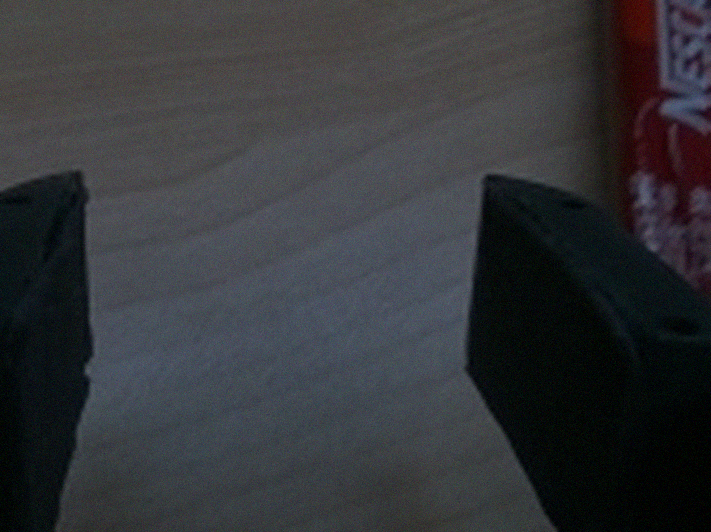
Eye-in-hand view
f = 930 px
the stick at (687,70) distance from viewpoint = 147 mm
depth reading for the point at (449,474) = 127 mm
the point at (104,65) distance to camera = 148 mm
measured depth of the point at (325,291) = 136 mm
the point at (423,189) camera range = 148 mm
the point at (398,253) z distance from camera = 141 mm
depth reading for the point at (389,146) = 151 mm
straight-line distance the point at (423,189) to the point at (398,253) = 13 mm
